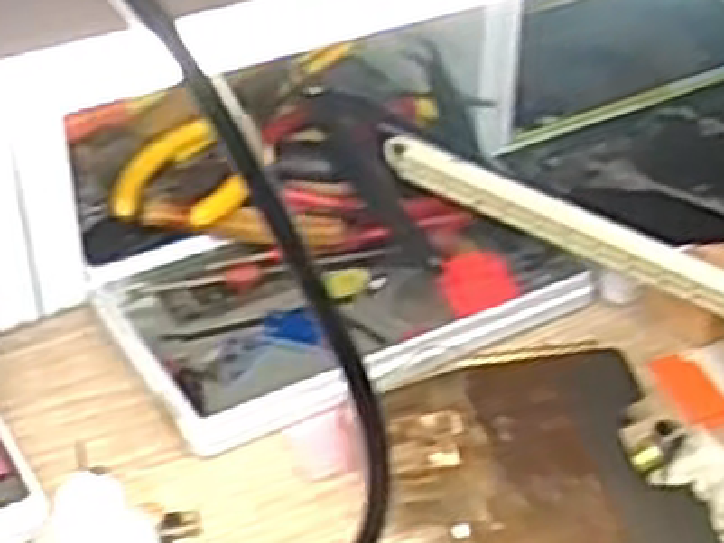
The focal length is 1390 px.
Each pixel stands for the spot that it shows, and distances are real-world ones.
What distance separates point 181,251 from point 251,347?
0.056 m

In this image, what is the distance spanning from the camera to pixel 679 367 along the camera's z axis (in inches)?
20.91

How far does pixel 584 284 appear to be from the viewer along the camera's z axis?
21.84 inches

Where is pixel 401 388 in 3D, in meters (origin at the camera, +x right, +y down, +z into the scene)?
(0.014, 0.041, 0.490)

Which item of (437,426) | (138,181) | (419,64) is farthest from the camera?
(419,64)

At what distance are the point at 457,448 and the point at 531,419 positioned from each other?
0.031 m

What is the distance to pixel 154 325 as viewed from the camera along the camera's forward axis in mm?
545

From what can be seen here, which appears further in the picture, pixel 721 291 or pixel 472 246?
pixel 472 246

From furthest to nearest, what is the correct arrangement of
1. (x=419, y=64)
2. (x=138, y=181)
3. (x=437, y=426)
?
(x=419, y=64) > (x=138, y=181) > (x=437, y=426)

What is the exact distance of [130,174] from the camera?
1.814ft

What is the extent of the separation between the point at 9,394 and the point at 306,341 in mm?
110

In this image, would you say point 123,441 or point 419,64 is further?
point 419,64

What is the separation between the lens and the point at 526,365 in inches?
19.55

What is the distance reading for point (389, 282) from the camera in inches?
22.01

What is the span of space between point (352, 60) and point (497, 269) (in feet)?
0.504

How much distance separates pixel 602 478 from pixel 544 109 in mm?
250

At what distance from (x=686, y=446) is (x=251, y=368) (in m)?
0.161

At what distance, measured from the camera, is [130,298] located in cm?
55.6

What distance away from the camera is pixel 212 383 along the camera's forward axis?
1.685ft

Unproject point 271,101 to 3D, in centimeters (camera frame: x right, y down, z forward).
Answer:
(-3.9, -7.4, 61.0)

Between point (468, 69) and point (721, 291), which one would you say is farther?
point (468, 69)

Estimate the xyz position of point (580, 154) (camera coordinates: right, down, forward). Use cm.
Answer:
(9.9, -5.3, 63.0)

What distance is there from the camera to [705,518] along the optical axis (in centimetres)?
45.7
